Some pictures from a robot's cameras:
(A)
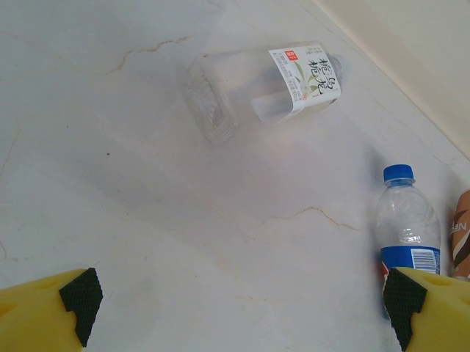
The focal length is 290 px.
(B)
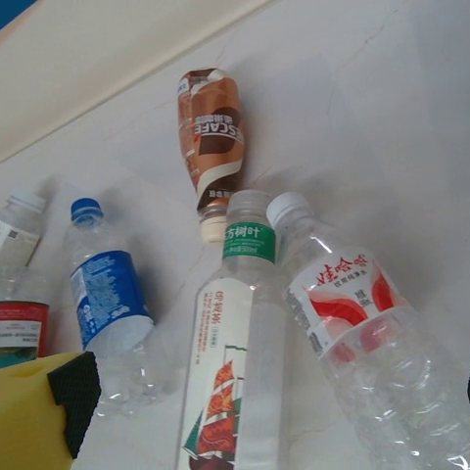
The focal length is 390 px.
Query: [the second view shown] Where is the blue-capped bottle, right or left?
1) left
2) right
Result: 1
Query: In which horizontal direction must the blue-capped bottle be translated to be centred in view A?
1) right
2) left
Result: 2
